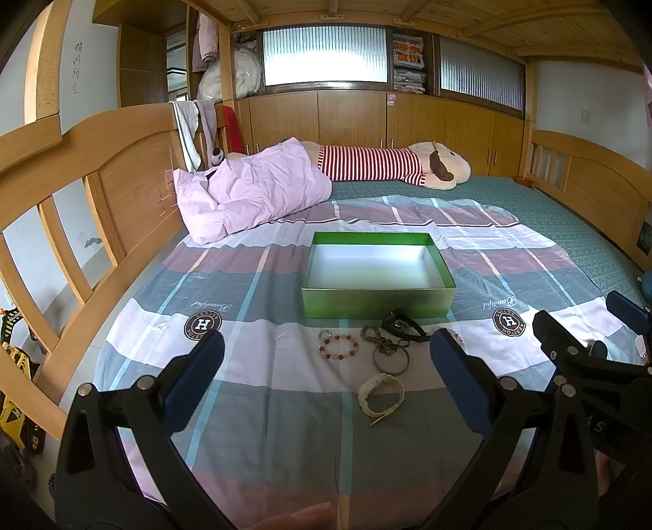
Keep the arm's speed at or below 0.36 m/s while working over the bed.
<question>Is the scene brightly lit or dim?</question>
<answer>Brightly and evenly lit</answer>
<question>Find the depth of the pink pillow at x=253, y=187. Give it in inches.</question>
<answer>30.1 inches</answer>
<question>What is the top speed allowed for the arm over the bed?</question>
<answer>The arm may move at up to 0.36 m/s.</answer>
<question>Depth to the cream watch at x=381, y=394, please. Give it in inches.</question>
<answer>12.6 inches</answer>
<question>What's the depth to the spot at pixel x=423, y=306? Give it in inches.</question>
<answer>16.7 inches</answer>
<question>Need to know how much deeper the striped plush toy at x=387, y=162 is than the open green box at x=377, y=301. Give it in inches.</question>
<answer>28.4 inches</answer>
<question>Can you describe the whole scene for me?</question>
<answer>A wooden-framed bed fills a small room with cabinets and frosted windows behind it. An open box sits on the plaid bedding with bracelets and a watch nearby, and a pillow and a striped plush toy lie at the far end. Dark gripper arms reach in from the lower corners.</answer>
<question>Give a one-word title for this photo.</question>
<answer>Bedroom</answer>
